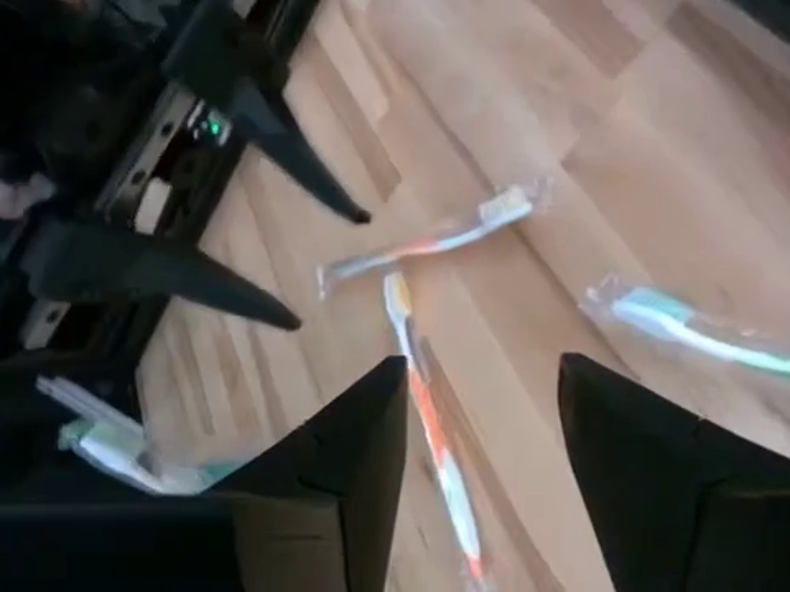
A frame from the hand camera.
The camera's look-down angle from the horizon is 40 deg.
